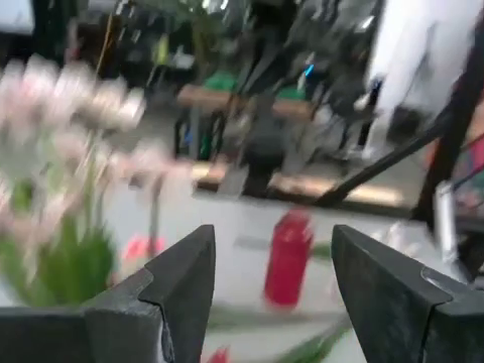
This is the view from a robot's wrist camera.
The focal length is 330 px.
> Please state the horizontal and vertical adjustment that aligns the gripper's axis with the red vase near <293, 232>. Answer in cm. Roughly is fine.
right by 5cm, then down by 14cm
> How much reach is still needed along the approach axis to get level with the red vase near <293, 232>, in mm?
272mm
